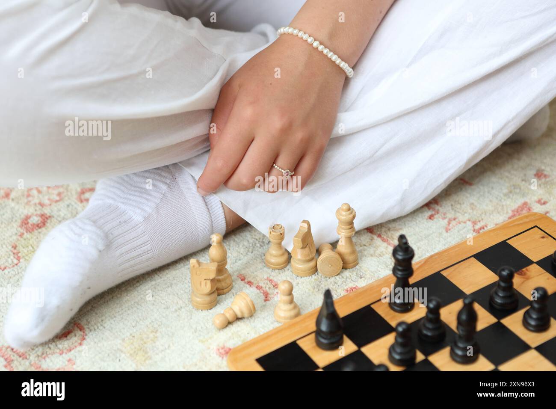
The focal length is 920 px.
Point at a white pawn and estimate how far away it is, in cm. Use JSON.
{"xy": [285, 303], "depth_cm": 69.2}
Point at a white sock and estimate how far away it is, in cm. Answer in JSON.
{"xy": [112, 246], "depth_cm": 72.0}
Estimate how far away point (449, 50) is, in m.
0.75
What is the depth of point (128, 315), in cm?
70.8
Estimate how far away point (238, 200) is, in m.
0.75
